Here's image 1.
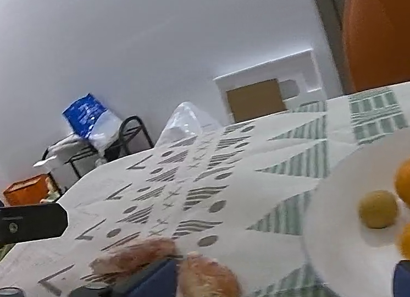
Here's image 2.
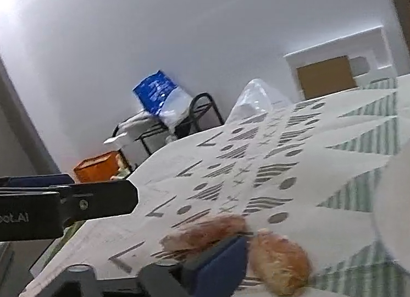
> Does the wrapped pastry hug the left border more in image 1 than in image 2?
yes
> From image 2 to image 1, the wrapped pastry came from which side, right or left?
right
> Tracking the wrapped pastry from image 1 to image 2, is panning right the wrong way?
no
